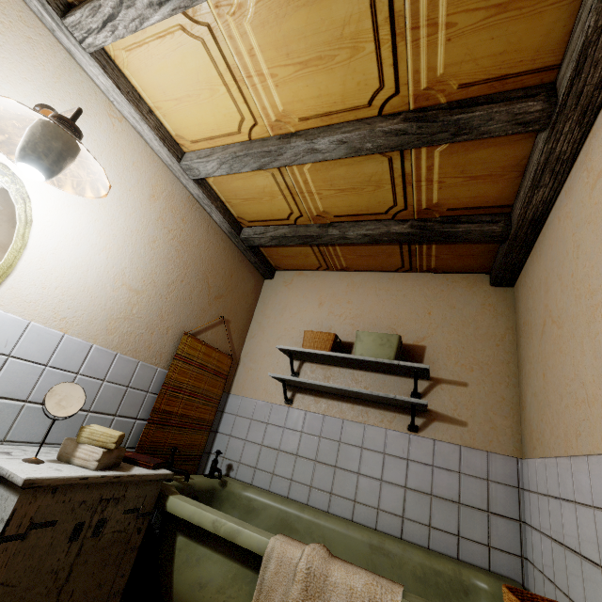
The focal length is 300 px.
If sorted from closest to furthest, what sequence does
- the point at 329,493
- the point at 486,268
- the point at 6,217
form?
1. the point at 6,217
2. the point at 329,493
3. the point at 486,268

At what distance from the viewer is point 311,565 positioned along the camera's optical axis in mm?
1308

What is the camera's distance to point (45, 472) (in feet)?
4.00

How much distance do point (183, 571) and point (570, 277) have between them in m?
2.54

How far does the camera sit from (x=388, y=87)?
151 centimetres

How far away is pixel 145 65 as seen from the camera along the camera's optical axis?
1.70 metres

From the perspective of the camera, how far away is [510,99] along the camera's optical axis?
4.53ft

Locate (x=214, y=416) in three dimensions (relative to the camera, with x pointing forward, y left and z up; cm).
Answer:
(283, 81, -108)

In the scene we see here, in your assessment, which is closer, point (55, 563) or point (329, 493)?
point (55, 563)

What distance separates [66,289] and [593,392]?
2544 millimetres

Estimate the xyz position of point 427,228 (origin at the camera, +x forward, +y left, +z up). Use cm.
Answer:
(221, -93, 54)

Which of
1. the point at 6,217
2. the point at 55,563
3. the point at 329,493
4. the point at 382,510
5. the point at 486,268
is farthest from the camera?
the point at 486,268

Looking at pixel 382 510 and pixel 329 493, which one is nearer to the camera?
pixel 382 510

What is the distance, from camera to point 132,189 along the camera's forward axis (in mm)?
1978

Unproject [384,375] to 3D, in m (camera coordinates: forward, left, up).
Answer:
(2.60, -0.72, -0.65)

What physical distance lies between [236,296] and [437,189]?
2.03 m

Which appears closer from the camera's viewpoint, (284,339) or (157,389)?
(157,389)

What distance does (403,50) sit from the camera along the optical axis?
1359 mm

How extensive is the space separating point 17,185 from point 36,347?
0.79 m

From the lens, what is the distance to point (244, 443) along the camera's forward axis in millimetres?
2758

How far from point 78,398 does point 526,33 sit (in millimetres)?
2533

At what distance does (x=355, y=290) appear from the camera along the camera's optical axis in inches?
121

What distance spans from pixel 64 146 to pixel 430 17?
64.1 inches
